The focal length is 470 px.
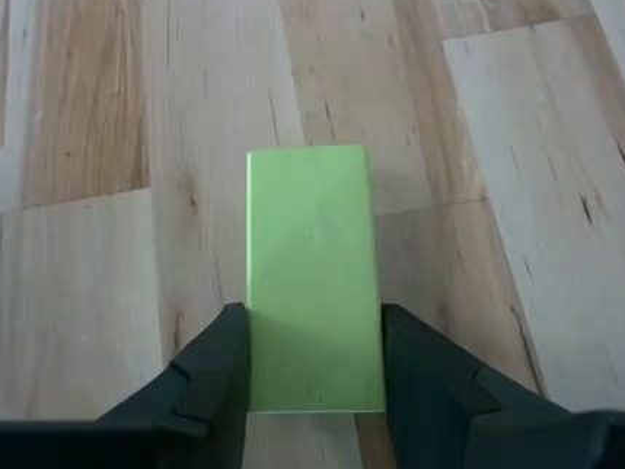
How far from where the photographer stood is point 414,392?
0.082 meters

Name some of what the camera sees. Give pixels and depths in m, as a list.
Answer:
- light green bar block [309, 296]: 0.097 m

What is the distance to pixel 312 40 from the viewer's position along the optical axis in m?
0.138

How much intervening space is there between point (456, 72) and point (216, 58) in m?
0.068

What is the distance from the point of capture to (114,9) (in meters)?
0.144

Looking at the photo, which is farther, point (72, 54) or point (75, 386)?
point (72, 54)

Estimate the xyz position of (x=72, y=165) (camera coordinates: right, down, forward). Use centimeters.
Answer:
(-6.8, -2.0, 12.7)

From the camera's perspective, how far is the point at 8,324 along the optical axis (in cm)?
11.4

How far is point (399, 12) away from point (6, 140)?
0.395ft

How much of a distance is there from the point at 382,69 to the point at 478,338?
7.6cm

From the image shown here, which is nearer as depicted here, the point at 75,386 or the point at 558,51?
the point at 75,386

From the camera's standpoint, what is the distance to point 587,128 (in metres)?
0.127

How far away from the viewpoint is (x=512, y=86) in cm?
13.1

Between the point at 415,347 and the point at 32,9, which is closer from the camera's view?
the point at 415,347

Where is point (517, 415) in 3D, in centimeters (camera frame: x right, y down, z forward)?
(2.7, 2.4, 6.3)

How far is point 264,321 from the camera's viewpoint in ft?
0.315

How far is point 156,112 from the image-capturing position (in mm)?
132
